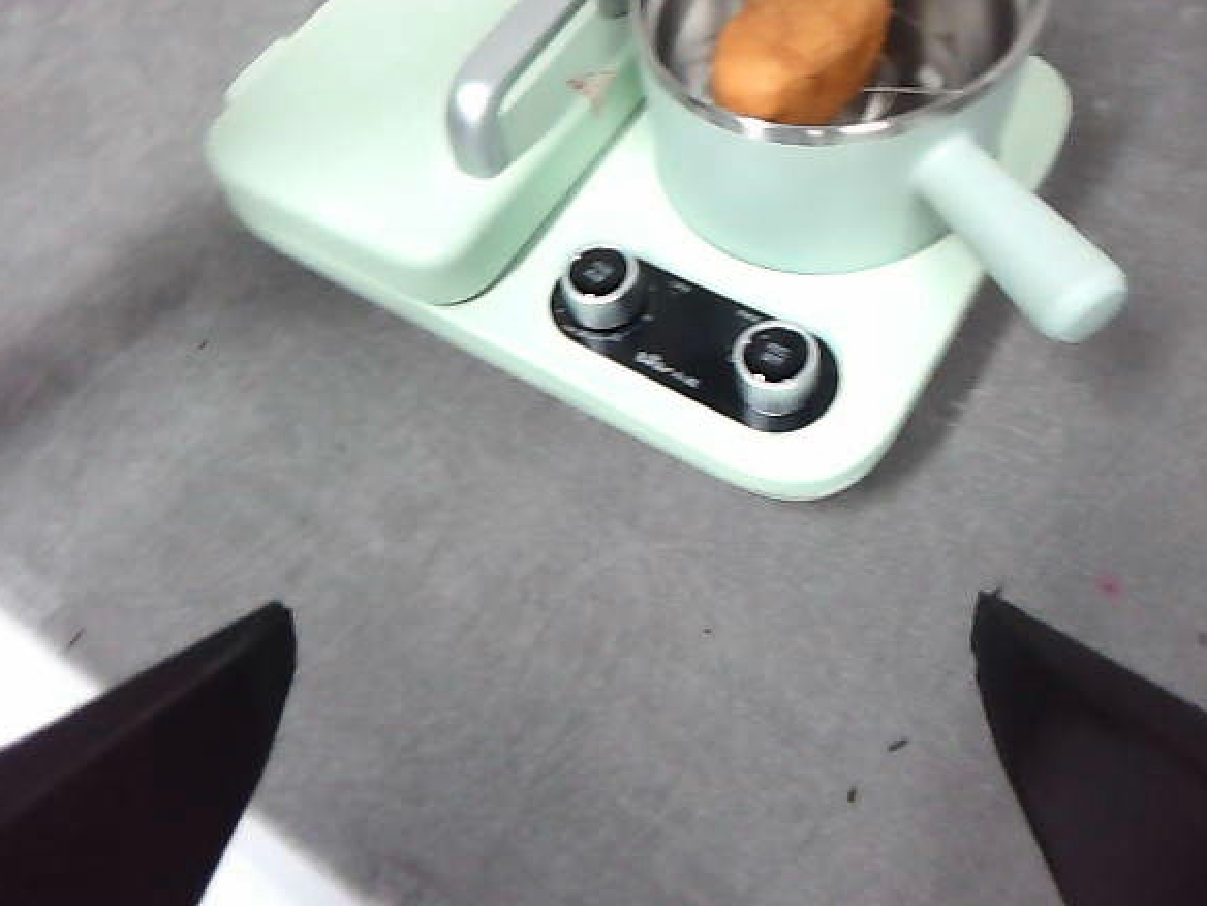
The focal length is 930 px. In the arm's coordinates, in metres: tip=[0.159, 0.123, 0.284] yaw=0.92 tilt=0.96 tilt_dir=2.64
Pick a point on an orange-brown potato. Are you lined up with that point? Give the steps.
Orange-brown potato: pixel (800, 36)
Going straight down, the gripper lands at: (765, 876)
Error right in the picture ≈ 0.041 m
Error up in the picture ≈ 0.269 m
Picture right, in the arm's axes = (cos(yaw), sin(yaw)) = (cos(0.92), sin(0.92)) = (0.606, 0.796)
Picture up, in the arm's axes = (-sin(yaw), cos(yaw)) = (-0.796, 0.606)
Move = error right · picture right + error up · picture up = 0.041 · (0.606, 0.796) + 0.269 · (-0.796, 0.606) = (-0.189, 0.196) m
Goal = tip + move = (0.159, 0.123) + (-0.189, 0.196) = (-0.030, 0.319) m
Distance to move = √((-0.189)² + 0.196²) = 0.272 m
Lined up (within 0.02 m)? 0.272 ≥ 0.02, so no
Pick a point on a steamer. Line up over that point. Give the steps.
Steamer: pixel (833, 185)
Going straight down, the gripper lands at: (765, 876)
Error right in the picture ≈ 0.047 m
Error up in the picture ≈ 0.218 m
Picture right, in the arm's axes = (cos(yaw), sin(yaw)) = (cos(0.92), sin(0.92)) = (0.606, 0.796)
Picture up, in the arm's axes = (-sin(yaw), cos(yaw)) = (-0.796, 0.606)
Move = error right · picture right + error up · picture up = 0.047 · (0.606, 0.796) + 0.218 · (-0.796, 0.606) = (-0.145, 0.170) m
Goal = tip + move = (0.159, 0.123) + (-0.145, 0.170) = (0.014, 0.293) m
Distance to move = √((-0.145)² + 0.170²) = 0.223 m
Lined up before the move (within 0.02 m)? 0.223 ≥ 0.02, so no
